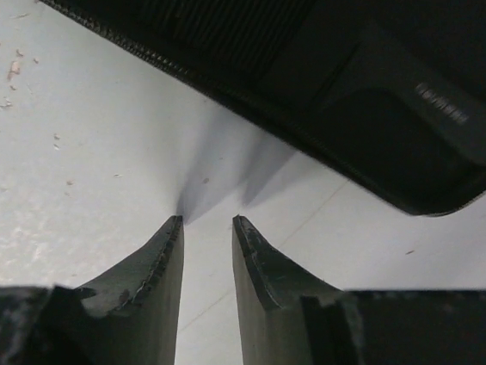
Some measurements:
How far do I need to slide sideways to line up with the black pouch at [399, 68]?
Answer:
Right 65 mm
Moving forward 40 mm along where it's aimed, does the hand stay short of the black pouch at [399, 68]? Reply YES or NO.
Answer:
NO
